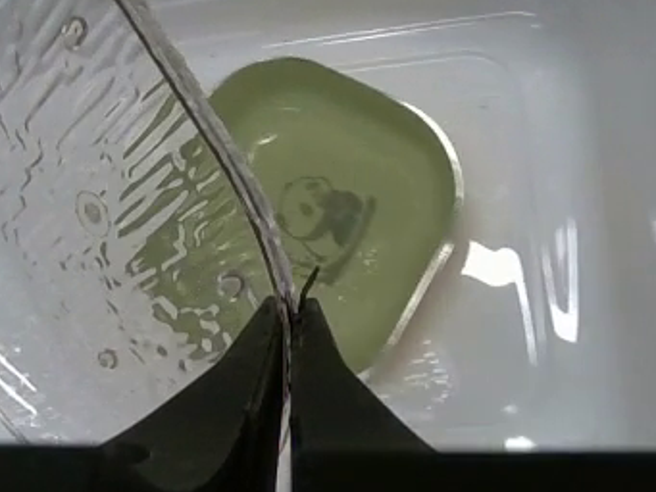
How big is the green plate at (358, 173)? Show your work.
Actual span ≈ 13.4 cm
Opposite edges: (301, 60), (417, 305)
Span in pixels = √((417 - 301)² + (305 - 60)²) = 271 px
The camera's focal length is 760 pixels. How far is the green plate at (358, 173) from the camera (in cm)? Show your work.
Distance from the camera = focal length × actual span / span in pixels = 760 × 13.4 / 271 = 37.6 cm
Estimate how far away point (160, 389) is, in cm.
18.8
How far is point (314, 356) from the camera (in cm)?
11.1
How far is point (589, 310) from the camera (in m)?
0.359
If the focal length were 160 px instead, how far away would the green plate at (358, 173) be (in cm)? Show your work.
Distance from the camera = focal length × actual span / span in pixels = 160 × 13.4 / 271 = 7.9 cm
